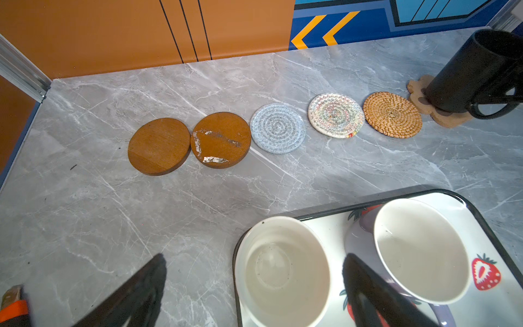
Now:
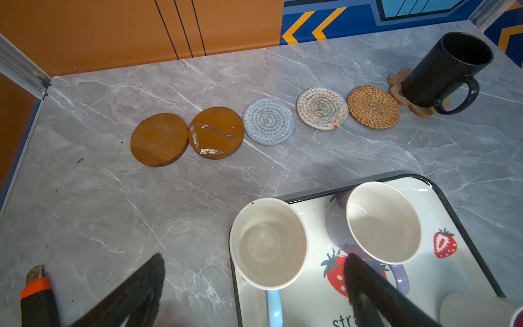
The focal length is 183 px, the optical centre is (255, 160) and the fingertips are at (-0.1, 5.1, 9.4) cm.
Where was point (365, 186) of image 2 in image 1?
[395, 204]
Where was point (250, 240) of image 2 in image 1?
[257, 262]
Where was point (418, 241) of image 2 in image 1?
[466, 274]
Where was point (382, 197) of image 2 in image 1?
[414, 217]
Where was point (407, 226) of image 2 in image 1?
[447, 252]
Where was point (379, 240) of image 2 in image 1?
[412, 267]
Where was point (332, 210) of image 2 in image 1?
[351, 229]
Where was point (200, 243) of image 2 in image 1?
[200, 264]
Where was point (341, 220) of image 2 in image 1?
[364, 242]
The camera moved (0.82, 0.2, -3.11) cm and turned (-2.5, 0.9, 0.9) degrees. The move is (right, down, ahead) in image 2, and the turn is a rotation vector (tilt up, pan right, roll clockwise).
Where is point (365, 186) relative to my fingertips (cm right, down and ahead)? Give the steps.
Same point in image 1: (395, 204)
Lens distortion: small
Corrected for the turn = (395, 204) rotated by (2.5, -0.9, -0.9) degrees = (390, 193)
Parallax in x = 390 − 365 = 25 px
Pixels from centre = 390 − 255 = 135 px
Depth = (focal length × move right − pixels from centre × move ahead) ÷ parallax = (183 × 0.82 − 135 × (-3.11)) ÷ 25 = (150.06 − (-419.85)) ÷ 25 = 569.91 ÷ 25 = 22.8 cm
Right of the camera ≈ 13.8 cm
Down from the camera ≈ 3.1 cm
From the fingertips = (right, down, depth) − fingertips = (13.8, 3.1, 22.8) − (-0.1, 5.1, 9.4) = (13.9, -2.0, 13.4) cm
Between the fingers? no
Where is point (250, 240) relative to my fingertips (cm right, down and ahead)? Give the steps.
Same point in image 1: (257, 262)
Lens distortion: small
Corrected for the turn = (257, 262) rotated by (2.5, -0.9, -0.9) degrees = (256, 252)
Parallax in y = 252 − 240 = 12 px
Pixels from centre = 252 − 160 = 92 px
Depth = (focal length × move down − pixels from centre × move ahead) ÷ parallax = (183 × 0.2 − 92 × (-3.11)) ÷ 12 = (36.6 − (-286.12)) ÷ 12 = 322.72 ÷ 12 = 26.9 cm
Right of the camera ≈ -0.7 cm
Down from the camera ≈ 11.0 cm
From the fingertips = (right, down, depth) − fingertips = (-0.7, 11.0, 26.9) − (-0.1, 5.1, 9.4) = (-0.6, 5.9, 17.5) cm
Between the fingers? no
